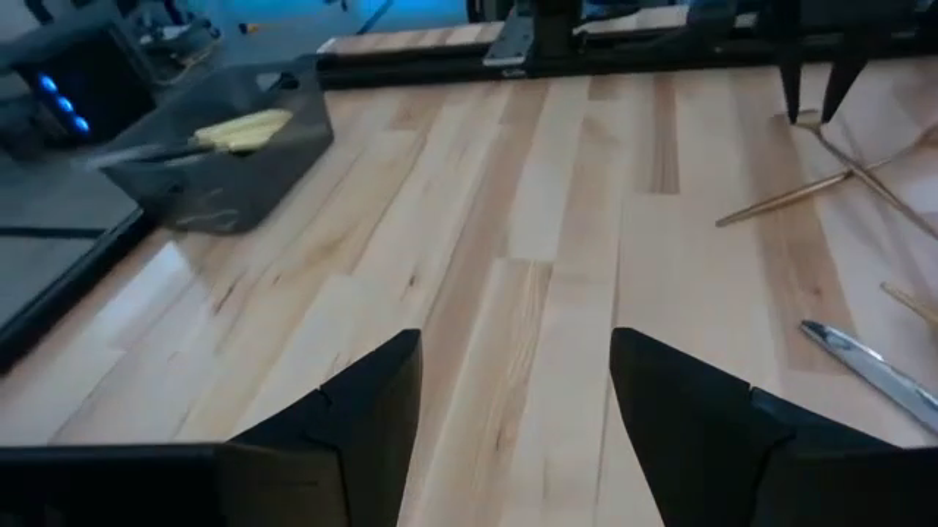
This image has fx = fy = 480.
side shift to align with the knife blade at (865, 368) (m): 0.20 right
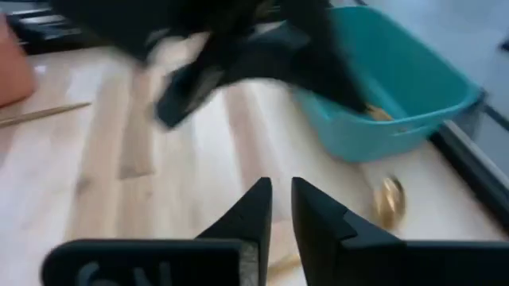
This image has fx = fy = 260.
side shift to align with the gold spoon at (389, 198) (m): 0.12 right
